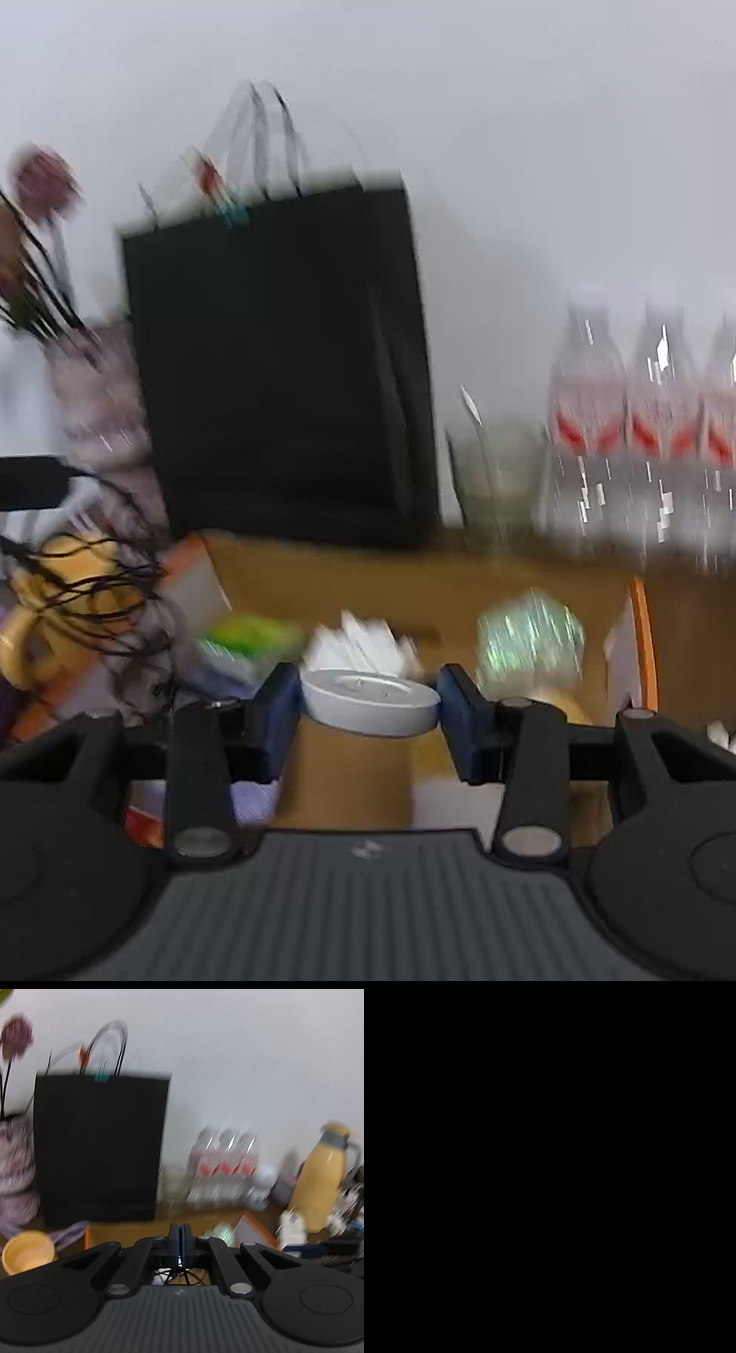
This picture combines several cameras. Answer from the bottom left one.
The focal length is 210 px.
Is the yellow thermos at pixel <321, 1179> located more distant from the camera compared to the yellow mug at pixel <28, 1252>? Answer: Yep.
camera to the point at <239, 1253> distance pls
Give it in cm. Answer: 9.2
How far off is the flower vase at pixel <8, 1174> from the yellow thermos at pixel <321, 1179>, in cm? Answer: 73.2
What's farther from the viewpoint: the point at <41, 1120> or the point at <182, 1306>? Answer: point at <41, 1120>
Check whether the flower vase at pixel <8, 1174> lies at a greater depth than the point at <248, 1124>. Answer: Nope.
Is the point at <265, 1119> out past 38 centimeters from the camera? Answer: Yep.
